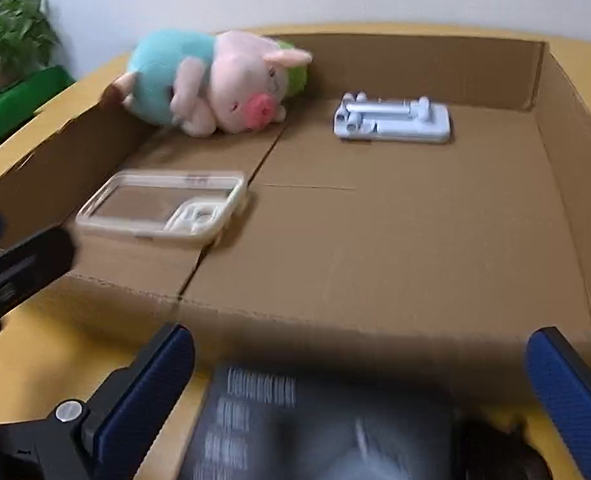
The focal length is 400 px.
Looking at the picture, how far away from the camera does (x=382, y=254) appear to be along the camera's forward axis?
249 millimetres

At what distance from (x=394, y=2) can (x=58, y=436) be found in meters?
0.884

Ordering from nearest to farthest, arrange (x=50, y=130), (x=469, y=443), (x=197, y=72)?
(x=469, y=443), (x=197, y=72), (x=50, y=130)

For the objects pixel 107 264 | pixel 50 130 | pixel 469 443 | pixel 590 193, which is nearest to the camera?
pixel 469 443

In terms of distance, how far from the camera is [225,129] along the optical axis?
1.285 feet

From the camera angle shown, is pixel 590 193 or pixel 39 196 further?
pixel 39 196

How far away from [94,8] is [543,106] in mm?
1144

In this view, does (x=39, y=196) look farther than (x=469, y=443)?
Yes

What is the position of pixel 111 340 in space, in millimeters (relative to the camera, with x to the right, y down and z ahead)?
(-118, 64, 227)

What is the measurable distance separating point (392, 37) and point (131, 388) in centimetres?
39.5

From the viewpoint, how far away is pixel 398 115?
34.7 cm

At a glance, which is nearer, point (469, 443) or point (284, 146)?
point (469, 443)

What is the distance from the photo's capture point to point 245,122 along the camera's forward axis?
377 mm

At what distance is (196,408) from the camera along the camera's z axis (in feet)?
0.640

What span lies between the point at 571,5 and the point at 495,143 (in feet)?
2.016

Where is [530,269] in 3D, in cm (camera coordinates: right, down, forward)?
(14.6, 2.1, 21.7)

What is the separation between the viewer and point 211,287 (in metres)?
0.250

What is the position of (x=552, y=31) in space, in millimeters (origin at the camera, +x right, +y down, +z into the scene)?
(542, -448, 637)

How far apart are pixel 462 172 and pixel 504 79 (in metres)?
0.150

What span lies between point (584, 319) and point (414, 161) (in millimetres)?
192

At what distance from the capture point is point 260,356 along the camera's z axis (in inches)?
6.06

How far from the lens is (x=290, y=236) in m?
0.275

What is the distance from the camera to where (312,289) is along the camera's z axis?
0.237 meters
